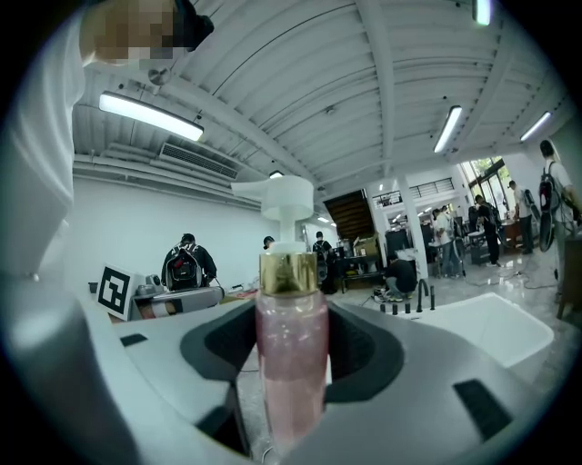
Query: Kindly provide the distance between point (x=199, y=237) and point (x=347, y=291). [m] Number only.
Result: 3.66
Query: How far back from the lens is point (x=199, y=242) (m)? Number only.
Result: 2.27
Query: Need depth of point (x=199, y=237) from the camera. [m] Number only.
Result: 2.29
